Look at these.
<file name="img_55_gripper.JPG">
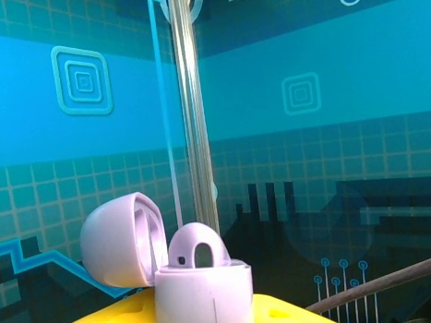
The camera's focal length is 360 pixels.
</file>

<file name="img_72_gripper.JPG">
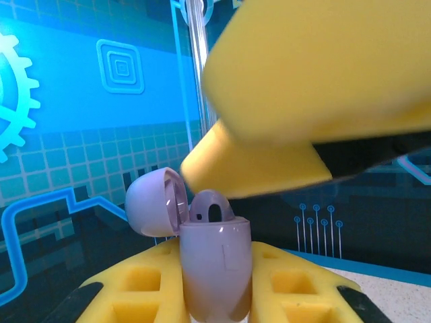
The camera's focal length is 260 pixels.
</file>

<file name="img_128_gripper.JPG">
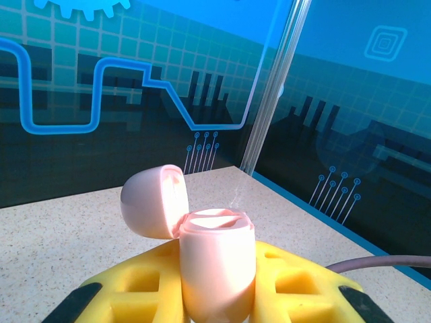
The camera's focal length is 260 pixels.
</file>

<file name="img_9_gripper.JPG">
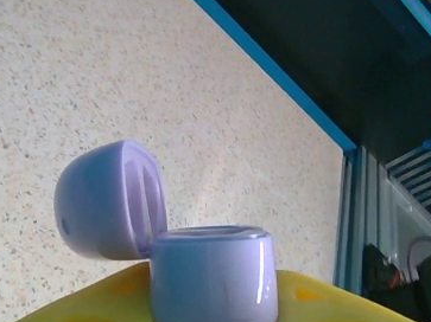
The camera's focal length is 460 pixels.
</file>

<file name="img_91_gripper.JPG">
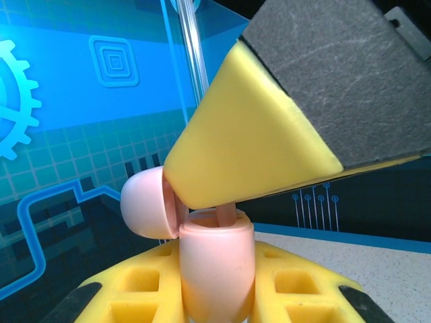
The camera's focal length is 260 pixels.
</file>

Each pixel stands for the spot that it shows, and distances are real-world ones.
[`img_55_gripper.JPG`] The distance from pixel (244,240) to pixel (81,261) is 15.0 inches.
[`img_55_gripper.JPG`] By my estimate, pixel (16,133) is 20.8 inches from the camera.
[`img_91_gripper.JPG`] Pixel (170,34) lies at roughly 30.1 inches from the camera.
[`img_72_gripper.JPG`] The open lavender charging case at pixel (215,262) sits 2.5 inches from the camera.
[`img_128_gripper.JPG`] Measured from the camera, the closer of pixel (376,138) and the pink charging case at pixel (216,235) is the pink charging case at pixel (216,235).
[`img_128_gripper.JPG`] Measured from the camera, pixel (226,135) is 32.7 inches away.
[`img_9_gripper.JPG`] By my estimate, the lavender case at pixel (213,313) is 2.6 inches from the camera.
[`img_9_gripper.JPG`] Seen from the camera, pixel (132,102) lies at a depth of 18.5 inches.
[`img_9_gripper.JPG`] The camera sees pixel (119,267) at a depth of 14.7 inches.
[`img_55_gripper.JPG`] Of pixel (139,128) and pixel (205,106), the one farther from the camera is pixel (205,106).
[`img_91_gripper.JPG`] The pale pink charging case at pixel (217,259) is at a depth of 2.4 inches.
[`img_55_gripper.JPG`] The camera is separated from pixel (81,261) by 23.3 inches.
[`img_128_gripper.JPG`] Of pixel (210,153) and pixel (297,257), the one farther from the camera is pixel (210,153).
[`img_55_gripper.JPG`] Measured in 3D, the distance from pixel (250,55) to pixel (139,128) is 11.0 inches.
